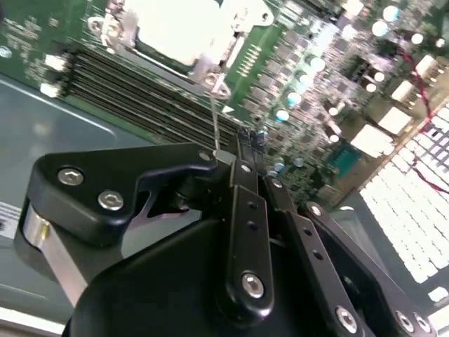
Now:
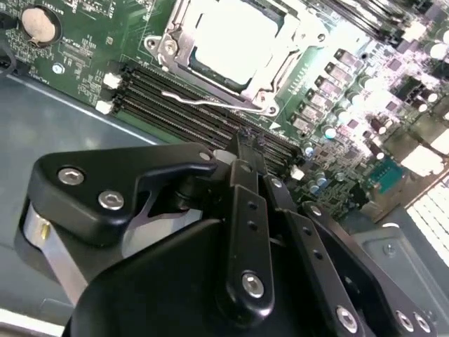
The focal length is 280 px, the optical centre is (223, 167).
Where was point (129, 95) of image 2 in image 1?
[77, 79]
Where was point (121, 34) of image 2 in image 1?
[64, 15]
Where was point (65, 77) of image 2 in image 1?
[12, 61]
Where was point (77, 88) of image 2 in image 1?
[24, 72]
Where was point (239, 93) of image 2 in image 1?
[187, 75]
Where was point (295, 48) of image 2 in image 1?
[239, 28]
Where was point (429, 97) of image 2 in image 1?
[375, 76]
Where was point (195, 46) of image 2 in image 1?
[138, 27]
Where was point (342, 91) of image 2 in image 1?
[291, 72]
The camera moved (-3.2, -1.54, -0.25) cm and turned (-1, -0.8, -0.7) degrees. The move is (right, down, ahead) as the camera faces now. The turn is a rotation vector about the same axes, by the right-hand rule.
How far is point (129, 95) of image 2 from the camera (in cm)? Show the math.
Match in image 1: (77, 79)
Lens distortion: small
Without the rotation = (77, 79) rotated by (1, 0.8, 0.7) degrees = (82, 72)
Parallax in x = 82 − 129 = -47 px
Pixels from centre = 82 − 223 = -141 px
Depth = (focal length × move right − pixels from centre × move ahead) / parallax = (280 × (-3.2) − (-141) × (-0.25)) / (-47) = (-896 − 35.25) / (-47) = -931.25 / (-47) = 19.8 cm
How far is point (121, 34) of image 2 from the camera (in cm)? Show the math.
Match in image 1: (64, 15)
Lens distortion: small
Without the rotation = (64, 15) rotated by (1, 0.8, 0.7) degrees = (70, 8)
Parallax in x = 70 − 121 = -51 px
Pixels from centre = 70 − 223 = -153 px
Depth = (focal length × move right − pixels from centre × move ahead) / parallax = (280 × (-3.2) − (-153) × (-0.25)) / (-51) = (-896 − 38.25) / (-51) = -934.25 / (-51) = 18.3 cm
